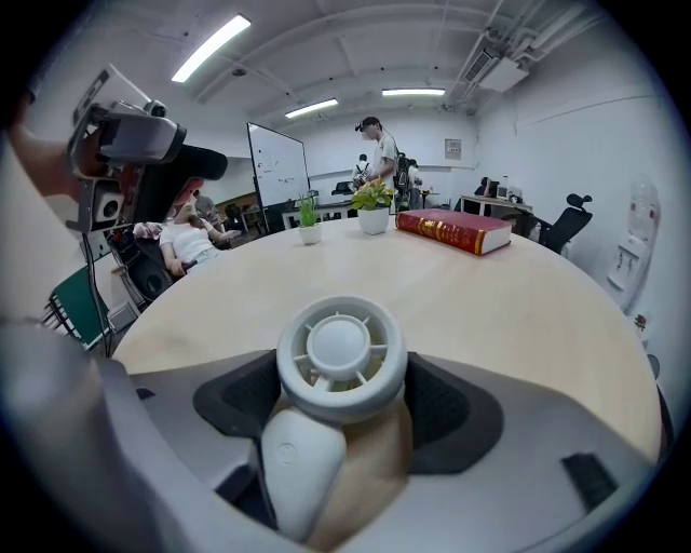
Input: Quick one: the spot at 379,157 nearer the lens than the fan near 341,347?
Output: No
